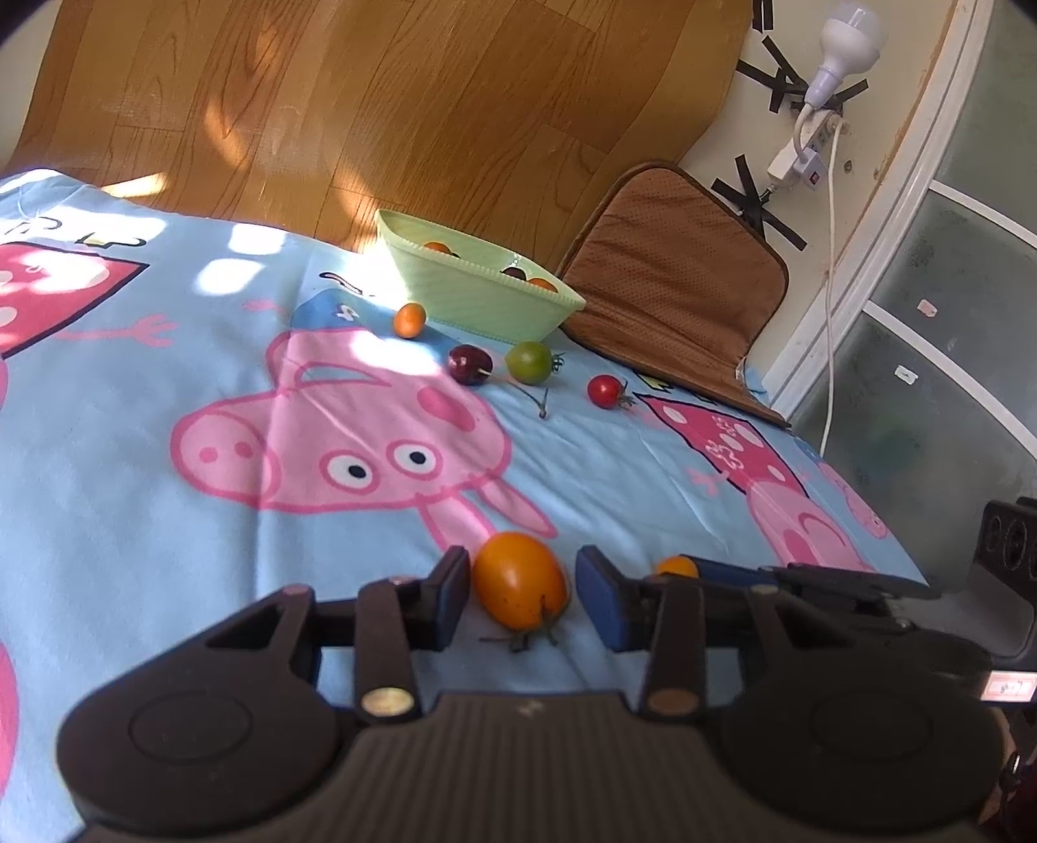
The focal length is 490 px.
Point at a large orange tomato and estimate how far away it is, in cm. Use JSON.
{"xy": [516, 574], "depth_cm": 14.8}
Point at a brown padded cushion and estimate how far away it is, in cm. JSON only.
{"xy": [678, 282], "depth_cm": 60.3}
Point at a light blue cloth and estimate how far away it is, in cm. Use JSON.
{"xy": [138, 534], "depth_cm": 11.1}
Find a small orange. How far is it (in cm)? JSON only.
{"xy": [408, 320], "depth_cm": 29.4}
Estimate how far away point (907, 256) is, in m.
0.590
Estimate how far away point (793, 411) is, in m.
0.773
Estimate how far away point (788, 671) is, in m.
0.060
